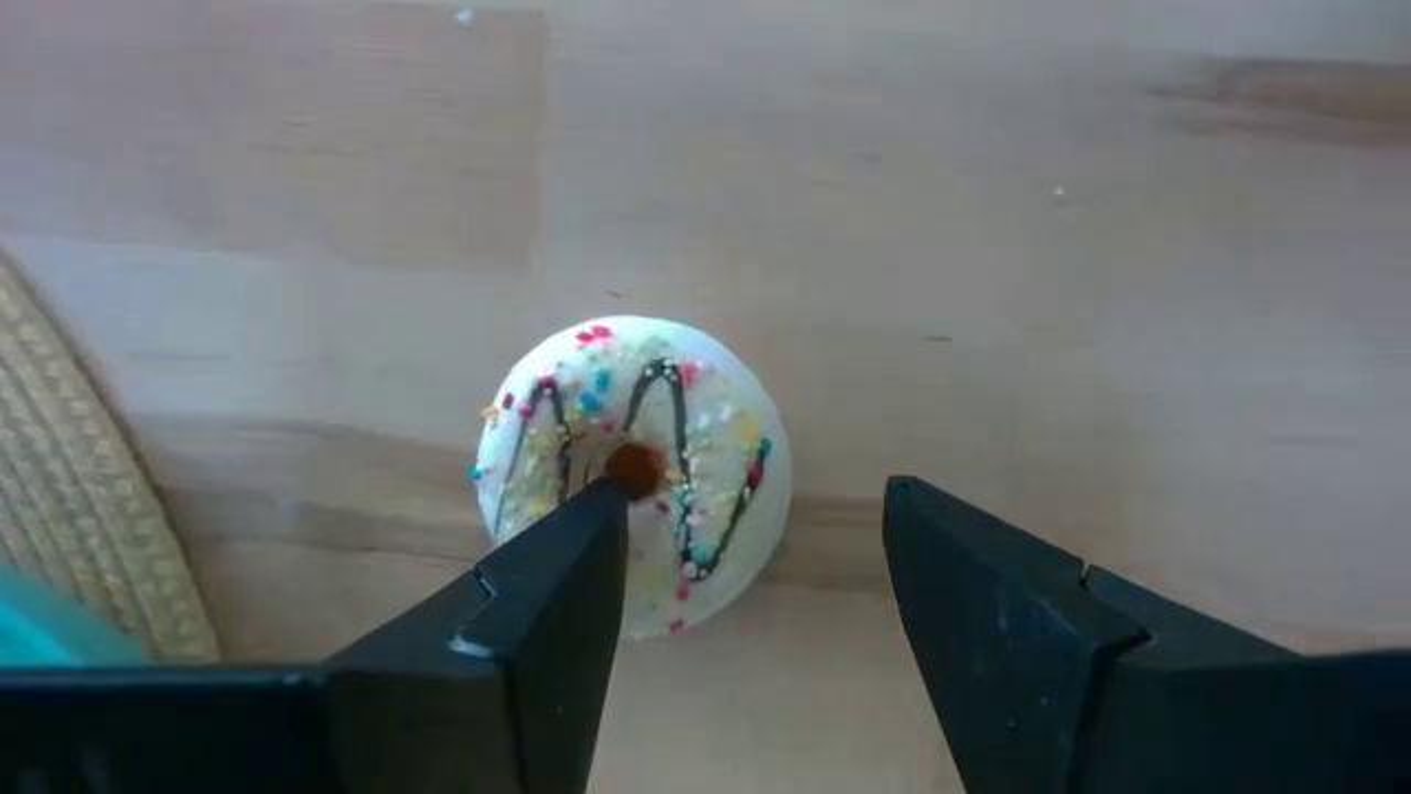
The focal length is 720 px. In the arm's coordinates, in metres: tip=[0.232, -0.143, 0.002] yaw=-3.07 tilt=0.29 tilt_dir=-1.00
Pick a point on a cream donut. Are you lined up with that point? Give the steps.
Cream donut: at (633, 468)
Spot straight below the gripper: (772, 505)
Gap right in the picture ≈ -0.022 m
Gap up in the picture ≈ 0.006 m
Picture right, in the arm's axes = (cos(yaw), sin(yaw)) = (cos(-3.07), sin(-3.07)) = (-0.997, -0.072)
Picture up, in the arm's axes = (-sin(yaw), cos(yaw)) = (0.072, -0.997)
Move = gap right × picture right + gap up × picture up = -0.022 × (-0.997, -0.072) + 0.006 × (0.072, -0.997) = (0.022, -0.004) m
New position = tip + move = (0.232, -0.143) + (0.022, -0.004) = (0.254, -0.147) m
Length of the move = √(0.022² + (-0.004)²) = 0.022 m
Lined up (within 0.02 m)? 0.022 ≥ 0.02, so no
